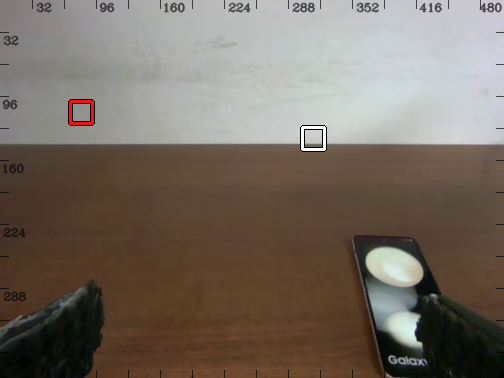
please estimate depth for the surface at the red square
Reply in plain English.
Relative to the camera, the surface at the red square sits at a depth of 59.8 cm.

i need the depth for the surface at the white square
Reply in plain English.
Seen from the camera, the surface at the white square lies at a depth of 61.6 cm.

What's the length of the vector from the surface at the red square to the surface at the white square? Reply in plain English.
A straight line from the surface at the red square to the surface at the white square would be 40.6 cm long.

